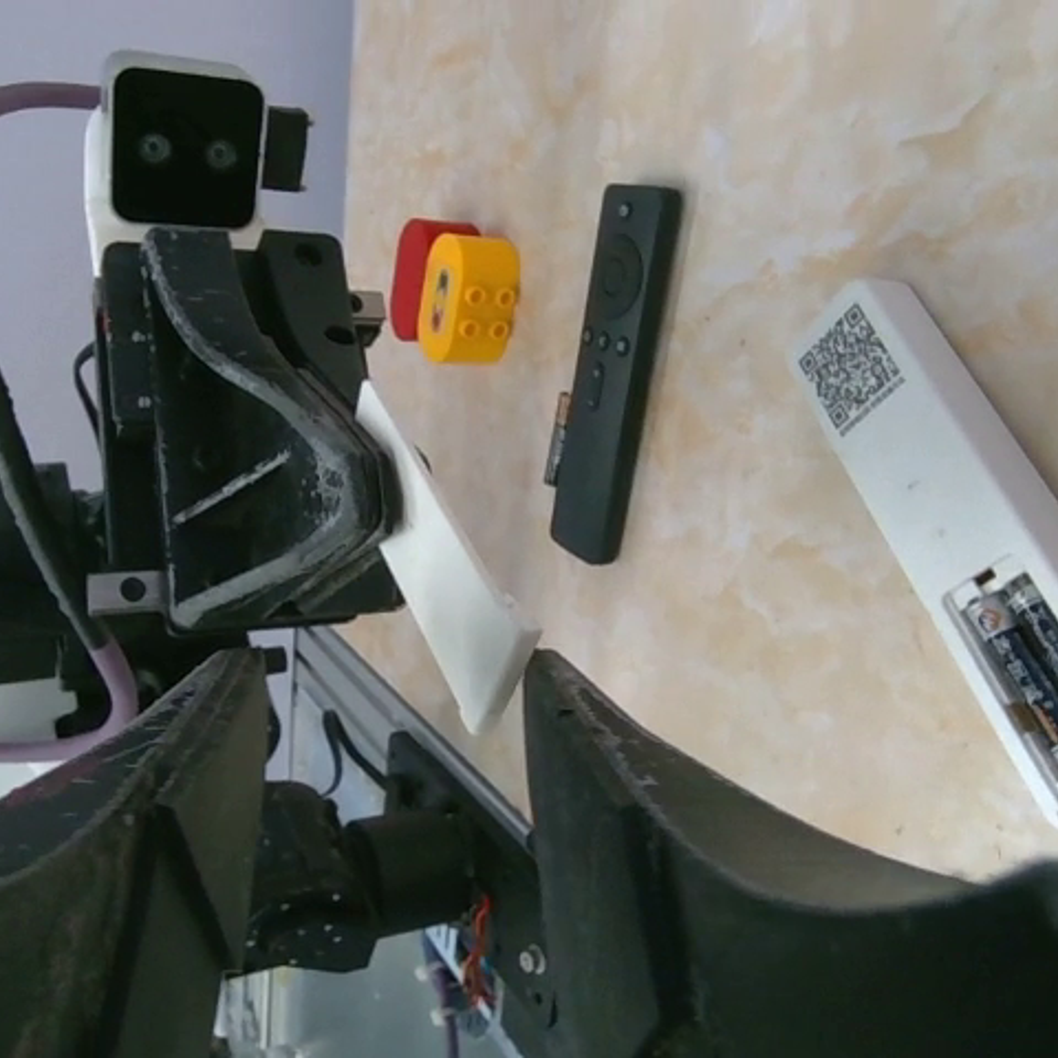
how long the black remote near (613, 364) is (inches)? About 5.9 in.
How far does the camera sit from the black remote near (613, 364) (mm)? About 377 mm.
